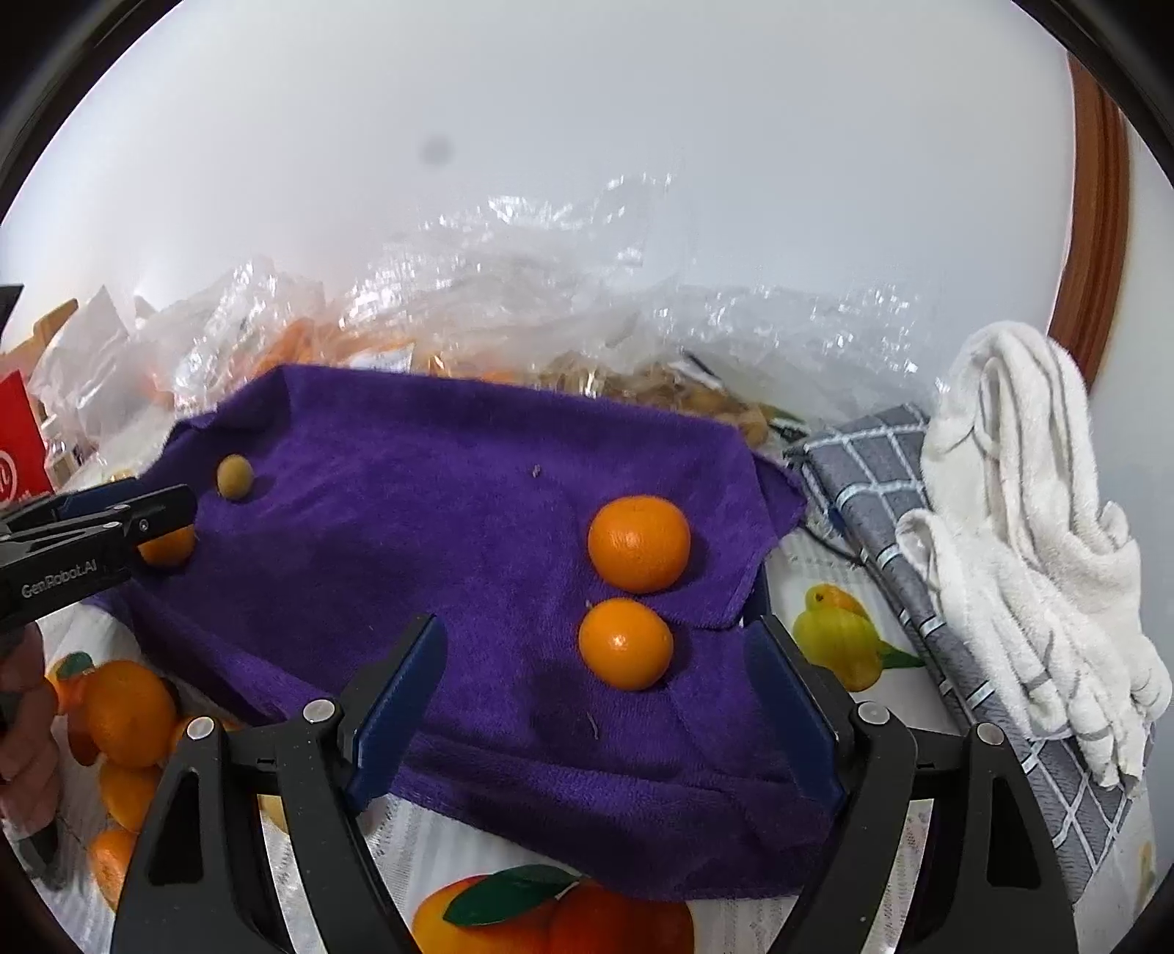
> Check whether the small orange at (626, 644) measures more than 2 inches from side to side.
[A] No [B] Yes
[A]
> What's the as-the-crow-flies distance from the larger orange at (639, 544) to the grey checked cloth at (881, 478)?
[A] 14 inches [B] 6 inches
[B]
> Which has more distance from the camera: the small orange at (626, 644) or the larger orange at (639, 544)?
[A] the small orange [B] the larger orange
[B]
